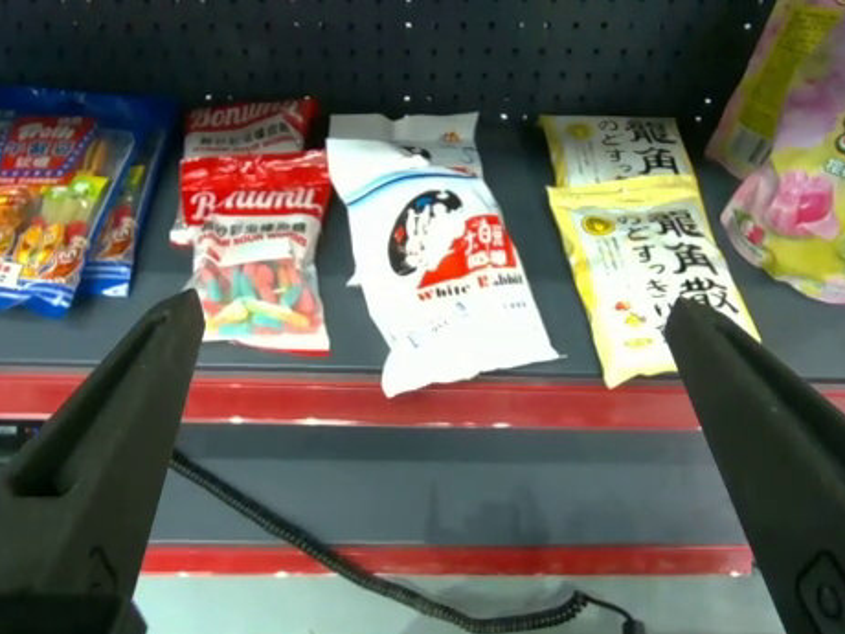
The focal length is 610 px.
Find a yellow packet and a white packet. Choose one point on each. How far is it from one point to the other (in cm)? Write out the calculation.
Yellow packet: pixel (645, 258), depth ≈ 47.7 cm
White packet: pixel (441, 276), depth ≈ 44.5 cm
Gap in the image plane ≈ 16.5 cm
Depth gap = 47.7 − 44.5 = 3.2 cm
Total distance = √(gap in the image plane² + depth gap²) = √(16.5² + 3.2²) = 16.8 cm
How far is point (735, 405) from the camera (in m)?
0.102
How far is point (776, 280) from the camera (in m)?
0.503
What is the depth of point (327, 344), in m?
0.456
